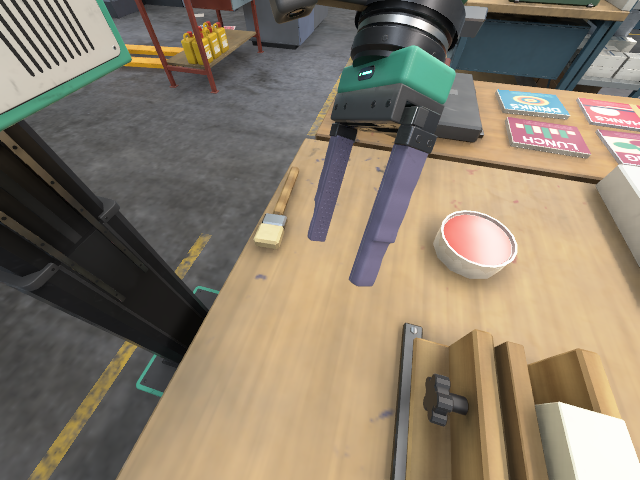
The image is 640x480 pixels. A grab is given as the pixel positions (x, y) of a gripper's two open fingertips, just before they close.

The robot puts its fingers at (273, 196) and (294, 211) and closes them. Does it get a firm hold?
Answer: Yes

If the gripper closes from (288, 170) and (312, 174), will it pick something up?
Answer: No

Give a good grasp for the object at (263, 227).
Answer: [[273, 203], [293, 206]]

